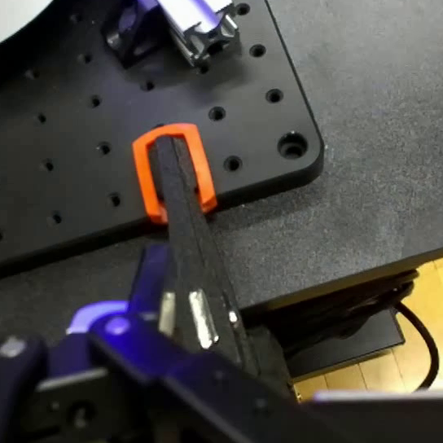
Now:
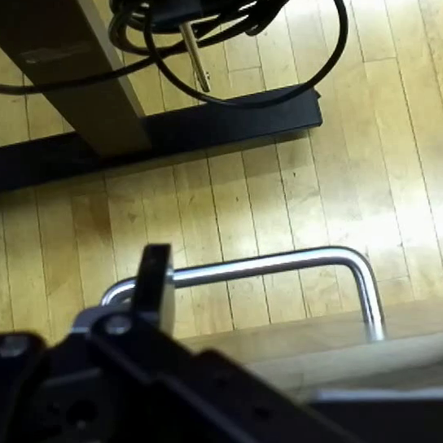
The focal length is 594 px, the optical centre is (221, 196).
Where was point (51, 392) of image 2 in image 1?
on the gripper
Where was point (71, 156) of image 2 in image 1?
hidden
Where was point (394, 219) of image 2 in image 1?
out of view
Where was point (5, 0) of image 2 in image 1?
hidden
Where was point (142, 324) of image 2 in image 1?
on the gripper
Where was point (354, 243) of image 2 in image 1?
out of view
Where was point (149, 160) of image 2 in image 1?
hidden
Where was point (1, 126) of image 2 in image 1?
hidden
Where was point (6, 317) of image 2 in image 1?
out of view
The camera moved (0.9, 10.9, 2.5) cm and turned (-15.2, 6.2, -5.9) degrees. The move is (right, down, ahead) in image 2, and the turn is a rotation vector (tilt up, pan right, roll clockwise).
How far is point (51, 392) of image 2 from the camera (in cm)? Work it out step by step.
Match in image 1: it moves with the camera, so can't triangulate
Estimated depth ≈ 10.4 cm
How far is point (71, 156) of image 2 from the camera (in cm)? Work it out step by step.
Match in image 1: hidden, so can't triangulate
Estimated depth ≈ 91.4 cm
